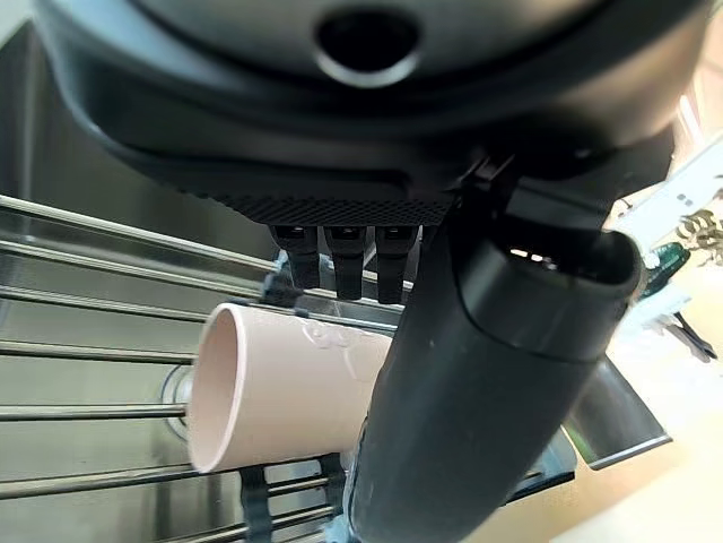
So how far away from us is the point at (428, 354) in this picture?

About 6.5 centimetres.

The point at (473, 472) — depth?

About 7.1 centimetres.

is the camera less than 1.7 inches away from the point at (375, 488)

Nope.

